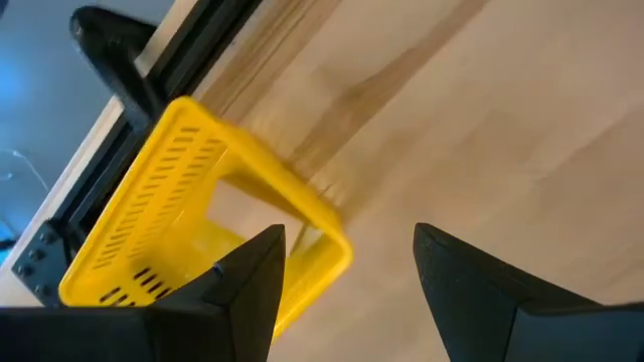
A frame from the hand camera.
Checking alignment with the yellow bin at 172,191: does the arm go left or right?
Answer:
Left, no doubt.
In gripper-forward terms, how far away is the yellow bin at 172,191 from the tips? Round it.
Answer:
0.10 meters forward.
